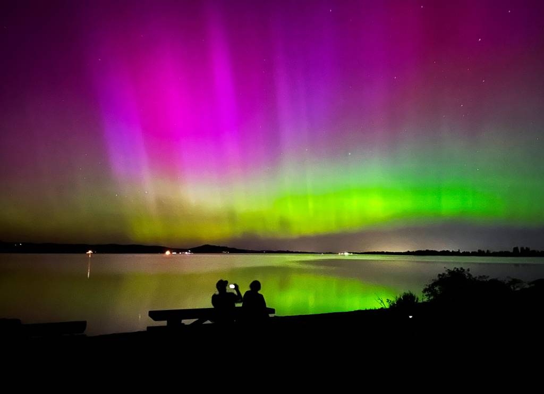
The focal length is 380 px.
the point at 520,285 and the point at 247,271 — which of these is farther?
the point at 247,271

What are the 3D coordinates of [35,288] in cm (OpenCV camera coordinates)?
(-2353, 914, 3800)

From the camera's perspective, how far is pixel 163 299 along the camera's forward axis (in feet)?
109

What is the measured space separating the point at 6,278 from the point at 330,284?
4034cm

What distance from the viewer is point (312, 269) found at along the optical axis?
7869 centimetres

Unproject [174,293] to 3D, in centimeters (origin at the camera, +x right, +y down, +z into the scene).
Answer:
(-949, 936, 3722)

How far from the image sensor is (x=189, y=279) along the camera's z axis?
2034 inches

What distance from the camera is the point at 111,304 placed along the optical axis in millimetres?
29953

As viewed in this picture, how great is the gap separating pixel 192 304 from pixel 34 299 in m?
14.2

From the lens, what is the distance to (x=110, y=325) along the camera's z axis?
23016 millimetres

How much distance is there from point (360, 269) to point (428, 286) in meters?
66.4

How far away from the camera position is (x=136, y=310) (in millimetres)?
27844

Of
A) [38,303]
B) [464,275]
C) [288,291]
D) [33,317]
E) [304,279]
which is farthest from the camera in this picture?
[304,279]

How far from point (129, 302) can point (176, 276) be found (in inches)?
1037

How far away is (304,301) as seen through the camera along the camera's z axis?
30938 mm

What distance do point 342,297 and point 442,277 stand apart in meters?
18.3

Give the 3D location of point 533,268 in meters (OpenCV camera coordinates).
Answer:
(53.31, 14.61, 77.88)

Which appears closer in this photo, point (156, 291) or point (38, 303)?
point (38, 303)

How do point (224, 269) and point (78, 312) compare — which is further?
point (224, 269)

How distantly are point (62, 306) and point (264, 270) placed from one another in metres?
46.8

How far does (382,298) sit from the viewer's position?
2936 centimetres

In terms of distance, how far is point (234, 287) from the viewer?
26.4 feet

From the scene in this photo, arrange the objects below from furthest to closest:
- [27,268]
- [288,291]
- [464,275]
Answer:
[27,268]
[288,291]
[464,275]
